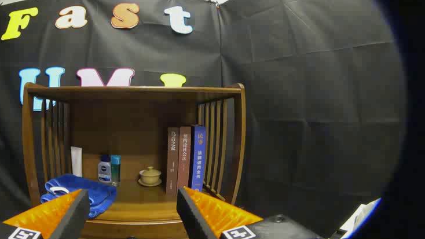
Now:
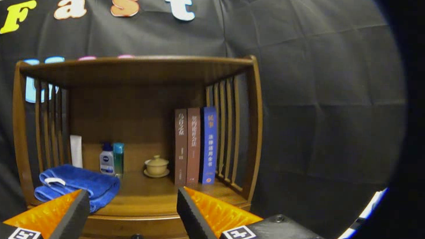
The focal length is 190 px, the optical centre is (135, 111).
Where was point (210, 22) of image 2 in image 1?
[207, 35]
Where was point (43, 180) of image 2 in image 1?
[49, 188]
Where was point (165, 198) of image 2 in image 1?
[157, 206]
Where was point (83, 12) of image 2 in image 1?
[83, 22]
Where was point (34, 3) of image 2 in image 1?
[36, 10]
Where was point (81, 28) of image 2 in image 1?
[81, 39]
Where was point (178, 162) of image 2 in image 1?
[169, 174]
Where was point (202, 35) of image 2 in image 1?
[199, 48]
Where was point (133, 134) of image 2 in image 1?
[129, 147]
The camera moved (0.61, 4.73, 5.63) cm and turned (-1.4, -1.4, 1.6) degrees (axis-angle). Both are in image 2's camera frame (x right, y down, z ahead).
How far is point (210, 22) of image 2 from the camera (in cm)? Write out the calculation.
In image 1: (207, 35)
Lens distortion: too large to triangulate
Depth by eye ≈ 114.2 cm
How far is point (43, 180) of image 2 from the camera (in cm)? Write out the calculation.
In image 1: (49, 188)
Lens distortion: too large to triangulate
Depth by eye ≈ 41.3 cm
